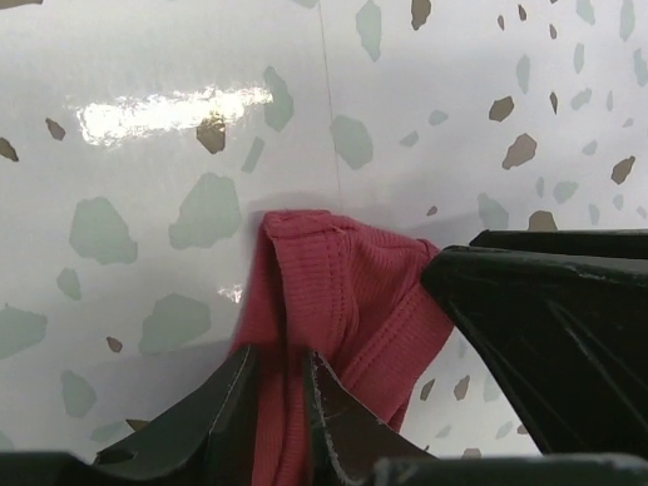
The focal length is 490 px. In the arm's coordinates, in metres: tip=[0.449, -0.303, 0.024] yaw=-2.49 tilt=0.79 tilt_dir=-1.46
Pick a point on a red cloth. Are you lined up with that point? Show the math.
Red cloth: at (336, 289)
Where the gripper would land if lowered vertically: (272, 350)
Offset right in the picture ≈ 0.017 m
Offset up in the picture ≈ 0.019 m
Picture right, in the arm's axes = (cos(yaw), sin(yaw)) = (cos(-2.49), sin(-2.49)) = (-0.795, -0.606)
Picture up, in the arm's axes = (-sin(yaw), cos(yaw)) = (0.606, -0.795)
Move = offset right * picture right + offset up * picture up = 0.017 * (-0.795, -0.606) + 0.019 * (0.606, -0.795) = (-0.002, -0.025) m
Target = tip + move = (0.449, -0.303) + (-0.002, -0.025) = (0.447, -0.328) m
Length of the move = sqrt((-0.002)^2 + (-0.025)^2) = 0.025 m
Lined up (within 0.02 m)? 0.025 >= 0.02, so no
